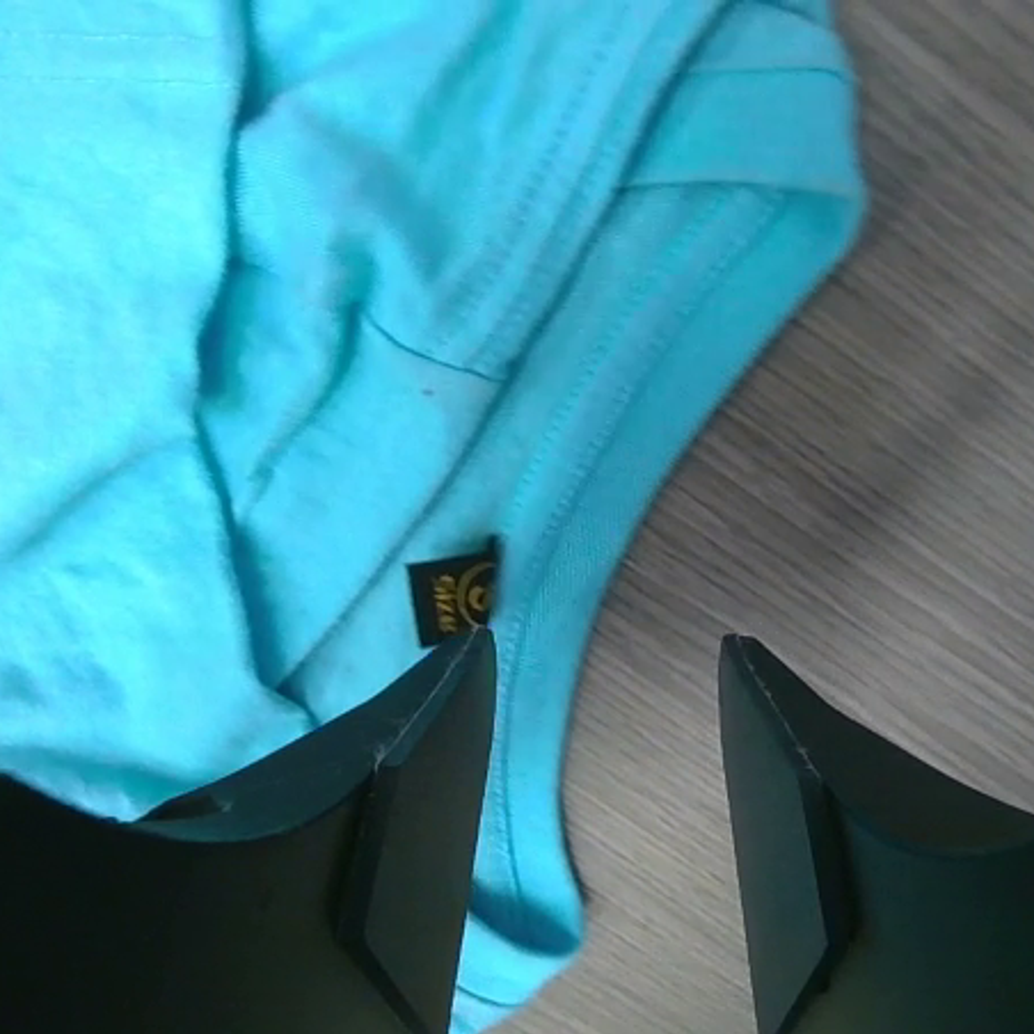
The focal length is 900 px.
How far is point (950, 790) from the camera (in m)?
0.08
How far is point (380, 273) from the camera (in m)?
0.14
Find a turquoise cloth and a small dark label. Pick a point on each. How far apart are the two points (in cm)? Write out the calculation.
Turquoise cloth: at (287, 298), depth ≈ 14.7 cm
Small dark label: at (449, 589), depth ≈ 16.2 cm
Difference in the image plane ≈ 5.4 cm
Depth difference = 16.2 - 14.7 = 1.5 cm
Distance = √(difference in the image plane² + depth difference²) = √(5.4² + 1.5²) = 5.6 cm
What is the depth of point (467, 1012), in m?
0.20
